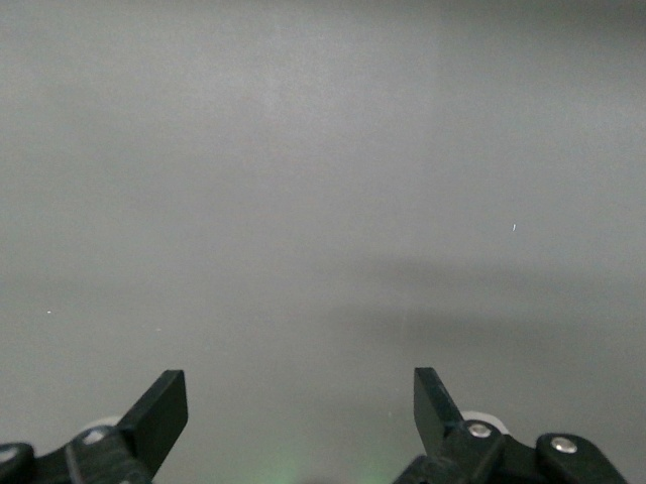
[request] Q: distance between the spot at pixel <268, 173> and the spot at pixel <180, 360>?
[A] 61.6 centimetres
[B] 33.5 centimetres
[C] 9.9 centimetres
[D] 18.2 centimetres
[reply] B
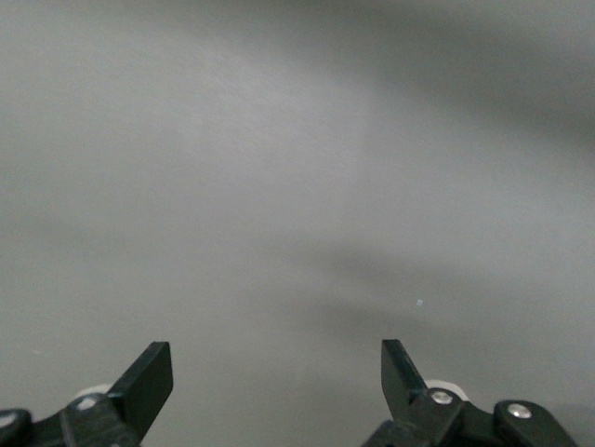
[request] Q: distance between the spot at pixel <293, 68> and the spot at pixel <161, 180>?
[A] 44.6 centimetres
[B] 22.2 centimetres
[reply] B
